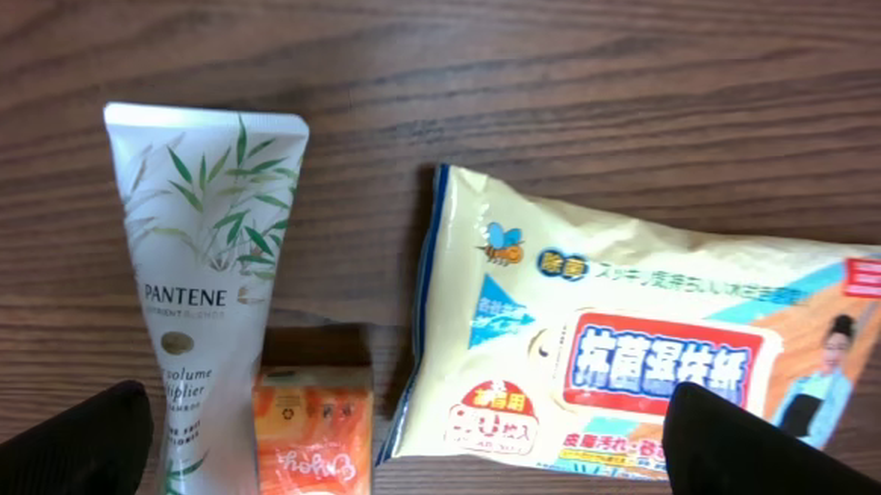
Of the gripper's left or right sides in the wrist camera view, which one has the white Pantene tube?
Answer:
left
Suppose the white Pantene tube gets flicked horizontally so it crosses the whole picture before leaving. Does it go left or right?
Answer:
right
